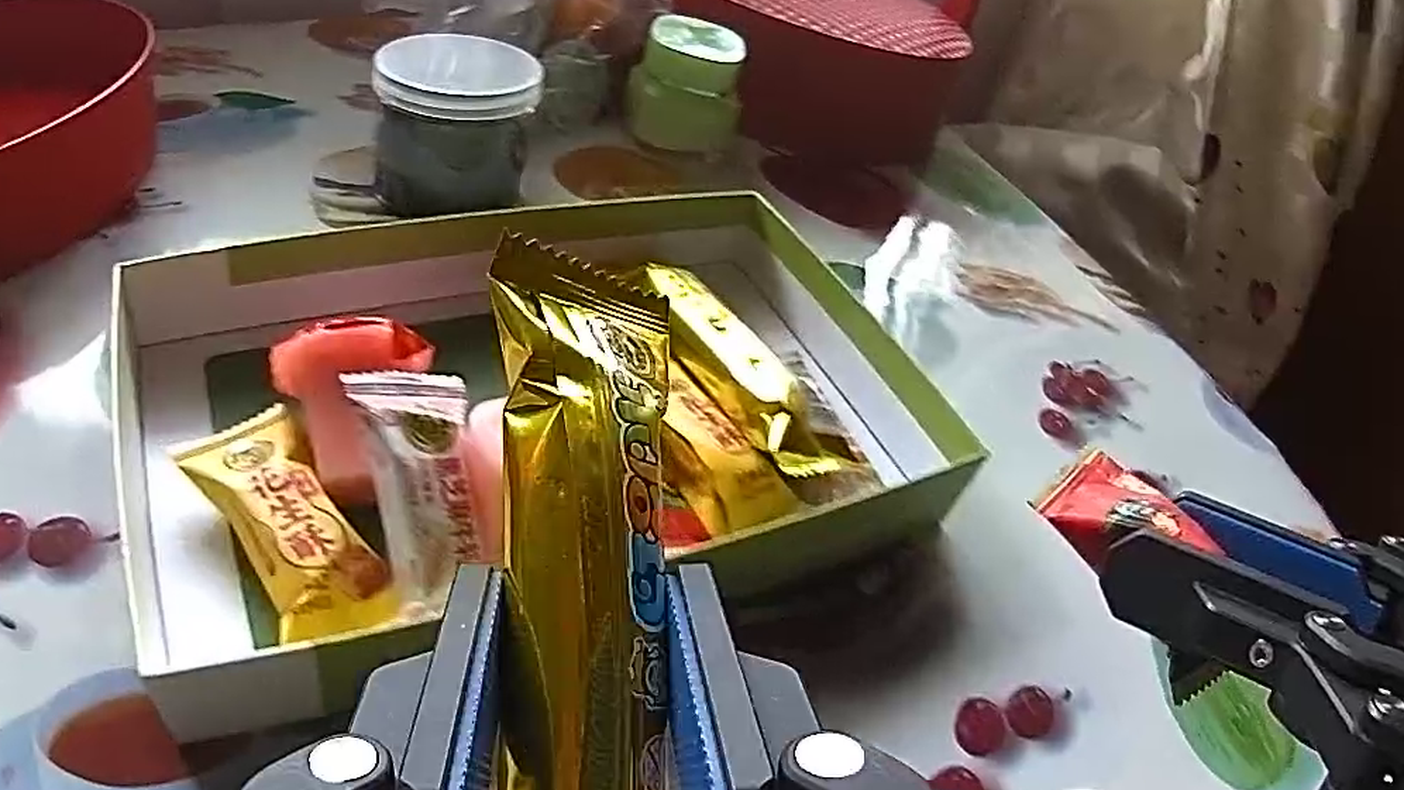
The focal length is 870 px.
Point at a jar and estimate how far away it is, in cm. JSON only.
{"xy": [457, 98], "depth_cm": 32.0}
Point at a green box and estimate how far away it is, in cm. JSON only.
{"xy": [192, 320], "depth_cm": 27.1}
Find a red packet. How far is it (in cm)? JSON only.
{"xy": [1100, 498], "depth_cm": 15.7}
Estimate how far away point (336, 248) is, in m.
0.279
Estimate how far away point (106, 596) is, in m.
0.203
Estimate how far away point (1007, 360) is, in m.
0.351
